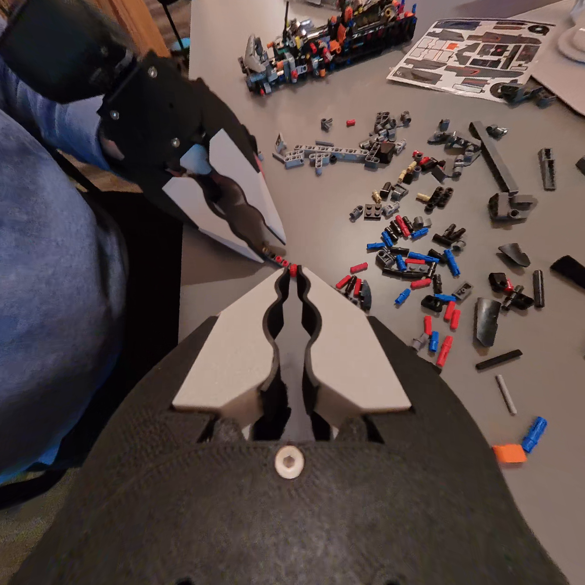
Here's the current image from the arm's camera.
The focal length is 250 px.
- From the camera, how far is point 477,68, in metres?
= 0.303
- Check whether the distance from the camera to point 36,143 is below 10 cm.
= No
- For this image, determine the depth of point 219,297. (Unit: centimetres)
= 23.4
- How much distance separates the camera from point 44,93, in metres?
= 0.109
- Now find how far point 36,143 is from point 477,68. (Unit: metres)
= 0.505
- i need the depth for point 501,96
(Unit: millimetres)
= 280
